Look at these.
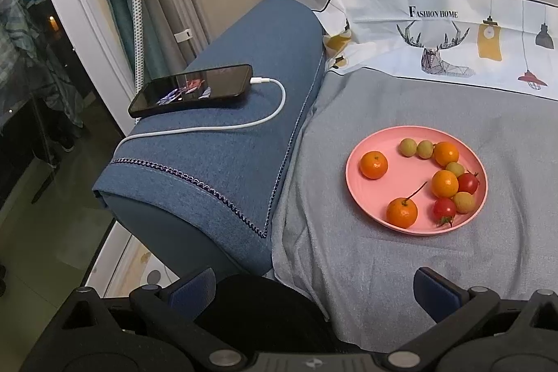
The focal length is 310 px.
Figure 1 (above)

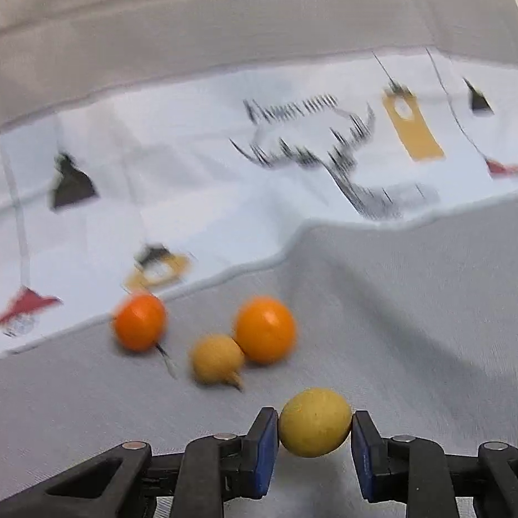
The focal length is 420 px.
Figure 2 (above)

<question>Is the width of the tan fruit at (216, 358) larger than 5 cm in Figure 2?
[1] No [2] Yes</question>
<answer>1</answer>
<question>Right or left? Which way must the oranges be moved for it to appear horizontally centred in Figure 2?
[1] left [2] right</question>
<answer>2</answer>
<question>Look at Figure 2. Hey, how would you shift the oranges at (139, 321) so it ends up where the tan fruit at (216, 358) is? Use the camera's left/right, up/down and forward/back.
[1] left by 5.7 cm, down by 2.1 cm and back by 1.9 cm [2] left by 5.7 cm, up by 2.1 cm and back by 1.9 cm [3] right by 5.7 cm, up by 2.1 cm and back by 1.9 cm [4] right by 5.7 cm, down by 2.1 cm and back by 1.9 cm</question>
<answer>4</answer>
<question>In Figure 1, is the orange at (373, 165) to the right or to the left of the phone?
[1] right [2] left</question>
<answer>1</answer>
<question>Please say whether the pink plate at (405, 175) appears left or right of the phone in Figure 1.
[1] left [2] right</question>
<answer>2</answer>
